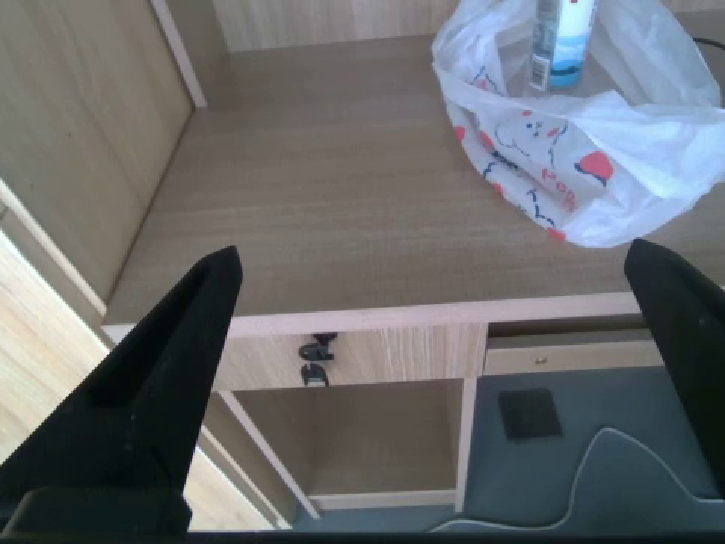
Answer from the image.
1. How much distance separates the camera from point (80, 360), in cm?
45.2
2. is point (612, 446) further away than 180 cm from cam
No
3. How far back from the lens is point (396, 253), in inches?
16.7
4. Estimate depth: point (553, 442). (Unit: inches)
38.5
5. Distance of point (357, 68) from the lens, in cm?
63.2
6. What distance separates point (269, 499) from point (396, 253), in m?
0.568
